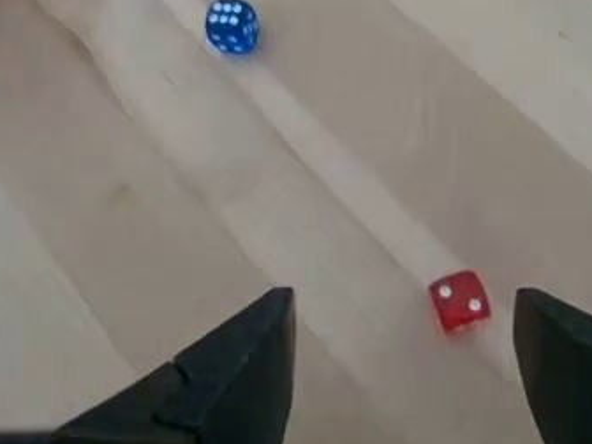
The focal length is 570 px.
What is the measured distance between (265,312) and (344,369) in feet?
0.254

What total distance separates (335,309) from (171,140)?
0.081m

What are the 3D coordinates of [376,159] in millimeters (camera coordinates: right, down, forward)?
(26, -20, 180)

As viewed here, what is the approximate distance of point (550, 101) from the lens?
172 mm

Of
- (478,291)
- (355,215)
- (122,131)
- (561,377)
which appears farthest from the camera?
(122,131)

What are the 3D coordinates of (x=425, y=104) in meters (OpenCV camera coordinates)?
(0.042, -0.038, 0.181)

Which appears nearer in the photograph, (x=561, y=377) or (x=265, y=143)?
(x=561, y=377)

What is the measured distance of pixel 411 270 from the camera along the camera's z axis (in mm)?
167

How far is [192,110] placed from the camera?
201 mm

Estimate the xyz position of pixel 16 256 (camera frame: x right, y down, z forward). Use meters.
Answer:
(-0.091, 0.011, 0.199)

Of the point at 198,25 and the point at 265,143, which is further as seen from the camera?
the point at 198,25

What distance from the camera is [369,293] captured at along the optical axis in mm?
168

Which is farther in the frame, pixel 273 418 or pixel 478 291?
pixel 478 291

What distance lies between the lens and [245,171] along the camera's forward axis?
0.189 metres

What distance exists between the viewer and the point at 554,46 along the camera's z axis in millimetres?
177

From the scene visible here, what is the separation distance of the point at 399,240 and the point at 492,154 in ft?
0.130

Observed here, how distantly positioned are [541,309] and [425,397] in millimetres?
72

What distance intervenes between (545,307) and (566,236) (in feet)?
0.251

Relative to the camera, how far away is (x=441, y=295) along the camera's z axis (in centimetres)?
15.5

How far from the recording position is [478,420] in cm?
15.1

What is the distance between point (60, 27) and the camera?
0.739ft

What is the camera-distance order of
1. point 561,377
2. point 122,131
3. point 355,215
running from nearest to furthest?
point 561,377 → point 355,215 → point 122,131
